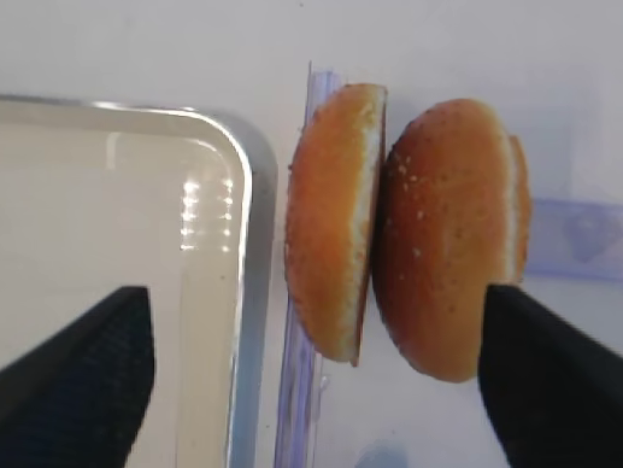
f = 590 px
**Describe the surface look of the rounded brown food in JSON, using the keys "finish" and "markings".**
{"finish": "smooth and slightly shiny", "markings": "small pale specks"}

**For the spot at (454, 42) and the spot at (351, 124), which is farther from the camera? Reply in plain English.**
Looks like the spot at (454, 42).

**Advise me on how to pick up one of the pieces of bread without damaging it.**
Grip it gently on opposite sides with light force so the soft bread isn't squashed.

**Tell me the distance from the camera to the spot at (248, 205). Reply in plain English.**
The depth is 9.7 inches.

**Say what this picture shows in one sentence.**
Golden-brown pieces of bun stand on edge on a pale surface beside a shiny metal-rimmed tray, with two dark, blurry gripper fingers at the lower edges.

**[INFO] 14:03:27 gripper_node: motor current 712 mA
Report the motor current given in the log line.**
The motor current is 712 mA.

**Guess how far the bun halves at pixel (416, 233) is from the lens. Reply in plain English.**
Approximately 6.8 inches.

**I want to know how far the spot at (219, 50) is from the camera. Reply in plain English.**
I'd estimate 10.1 inches.

